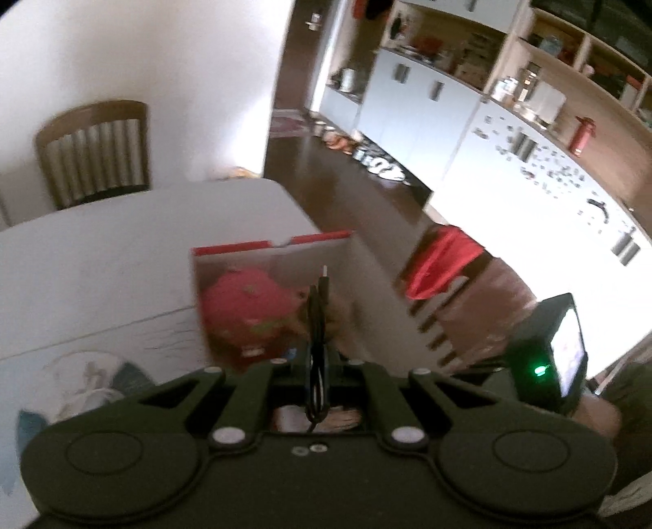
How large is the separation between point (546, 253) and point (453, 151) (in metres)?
0.873

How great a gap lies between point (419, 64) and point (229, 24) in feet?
4.824

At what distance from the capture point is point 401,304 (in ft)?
1.078

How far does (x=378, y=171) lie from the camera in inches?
89.34

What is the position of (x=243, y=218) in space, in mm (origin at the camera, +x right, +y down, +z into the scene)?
(-137, -103, 520)

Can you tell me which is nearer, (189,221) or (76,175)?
(189,221)

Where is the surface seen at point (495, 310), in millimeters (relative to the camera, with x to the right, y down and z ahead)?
(359, 69, 549)

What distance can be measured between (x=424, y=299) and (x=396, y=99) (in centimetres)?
191.6

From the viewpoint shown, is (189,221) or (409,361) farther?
(189,221)

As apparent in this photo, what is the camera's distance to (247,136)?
4.047 ft

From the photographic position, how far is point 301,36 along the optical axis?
2.203 m

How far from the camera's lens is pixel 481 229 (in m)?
1.721

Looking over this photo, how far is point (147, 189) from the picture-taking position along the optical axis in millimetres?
1024

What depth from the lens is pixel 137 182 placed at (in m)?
1.009

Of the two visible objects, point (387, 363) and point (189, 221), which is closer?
point (387, 363)

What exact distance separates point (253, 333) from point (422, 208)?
2.097 metres

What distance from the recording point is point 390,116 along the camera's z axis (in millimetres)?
2077
